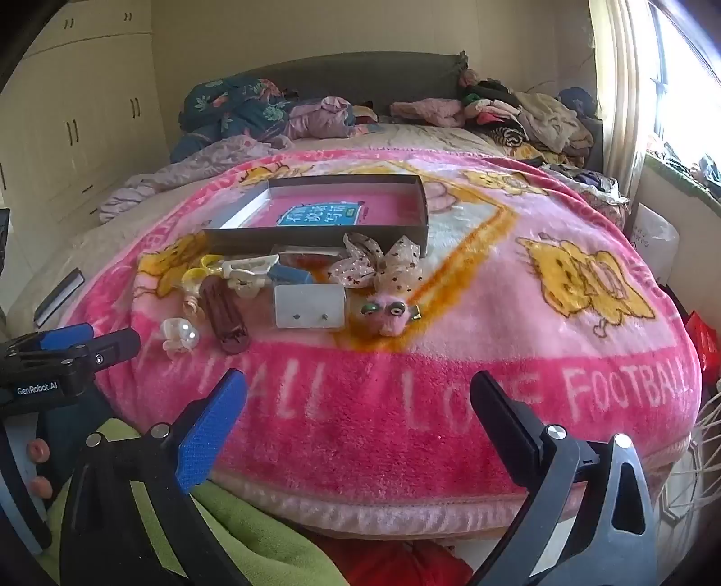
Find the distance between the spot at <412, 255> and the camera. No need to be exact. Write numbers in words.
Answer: Eleven inches
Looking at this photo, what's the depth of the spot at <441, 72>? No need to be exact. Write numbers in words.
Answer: Fifty-nine inches
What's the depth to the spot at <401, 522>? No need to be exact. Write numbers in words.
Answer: Six inches
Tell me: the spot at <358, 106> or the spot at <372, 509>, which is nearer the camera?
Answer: The spot at <372, 509>
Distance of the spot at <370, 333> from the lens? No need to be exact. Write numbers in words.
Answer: Ten inches
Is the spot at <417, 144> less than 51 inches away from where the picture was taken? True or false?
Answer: True
